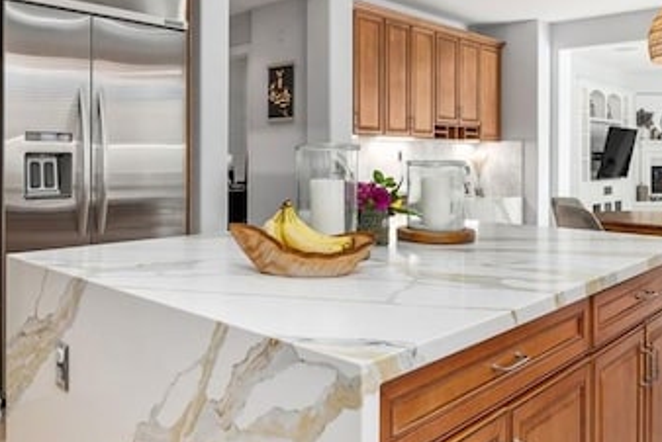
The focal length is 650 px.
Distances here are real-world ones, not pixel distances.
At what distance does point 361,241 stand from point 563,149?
584 cm

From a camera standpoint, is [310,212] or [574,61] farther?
[574,61]

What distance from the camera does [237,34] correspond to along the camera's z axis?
4963 mm

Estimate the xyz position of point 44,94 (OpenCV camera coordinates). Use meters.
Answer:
(-1.29, -0.57, 2.77)

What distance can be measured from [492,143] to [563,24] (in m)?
1.41

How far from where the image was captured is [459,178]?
2093 mm

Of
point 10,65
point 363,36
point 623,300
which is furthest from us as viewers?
point 363,36

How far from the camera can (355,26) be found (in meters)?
4.86

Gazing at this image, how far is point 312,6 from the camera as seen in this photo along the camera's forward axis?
4.28 metres

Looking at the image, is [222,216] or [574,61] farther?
[574,61]

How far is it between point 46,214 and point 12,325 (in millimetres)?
1262

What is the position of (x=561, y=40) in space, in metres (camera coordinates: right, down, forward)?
(2.35, -1.88, 6.76)

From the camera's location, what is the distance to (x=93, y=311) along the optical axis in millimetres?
1395

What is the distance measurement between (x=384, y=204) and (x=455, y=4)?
4.49 metres

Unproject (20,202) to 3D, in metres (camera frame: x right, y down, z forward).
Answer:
(-1.36, -0.08, 2.73)

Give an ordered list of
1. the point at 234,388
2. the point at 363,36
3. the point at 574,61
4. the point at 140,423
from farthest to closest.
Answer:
1. the point at 574,61
2. the point at 363,36
3. the point at 140,423
4. the point at 234,388

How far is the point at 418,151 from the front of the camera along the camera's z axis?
6.23 meters

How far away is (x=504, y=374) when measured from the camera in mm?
1348

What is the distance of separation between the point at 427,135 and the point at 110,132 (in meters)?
3.33

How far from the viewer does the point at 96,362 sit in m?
1.40

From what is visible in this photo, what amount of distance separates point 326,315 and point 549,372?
0.63 meters

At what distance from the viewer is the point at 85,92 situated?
2.91m

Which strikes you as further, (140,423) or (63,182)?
(63,182)
